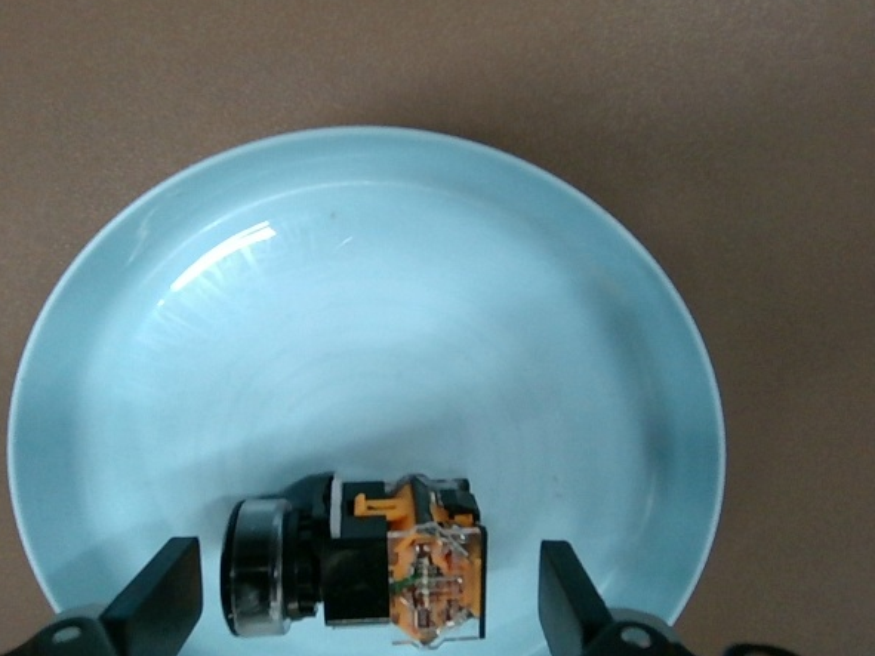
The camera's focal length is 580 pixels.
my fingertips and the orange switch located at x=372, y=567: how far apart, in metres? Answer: about 0.024 m
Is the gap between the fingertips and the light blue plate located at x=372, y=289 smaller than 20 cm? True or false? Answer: true
